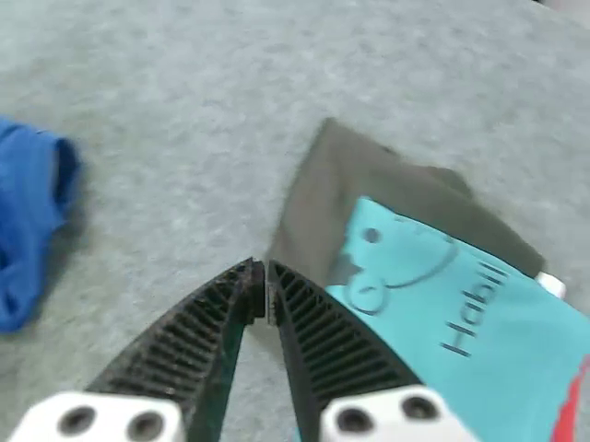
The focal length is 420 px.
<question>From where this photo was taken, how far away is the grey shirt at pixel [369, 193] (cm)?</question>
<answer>28.5 cm</answer>
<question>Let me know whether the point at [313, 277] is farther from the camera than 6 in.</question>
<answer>Yes</answer>
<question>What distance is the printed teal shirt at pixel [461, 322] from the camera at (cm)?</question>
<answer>25.9 cm</answer>
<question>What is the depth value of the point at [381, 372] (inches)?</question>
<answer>3.4 in</answer>
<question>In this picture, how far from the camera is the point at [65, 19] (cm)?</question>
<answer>28.1 cm</answer>
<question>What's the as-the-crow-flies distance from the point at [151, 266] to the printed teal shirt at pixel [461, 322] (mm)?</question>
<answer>201 mm</answer>
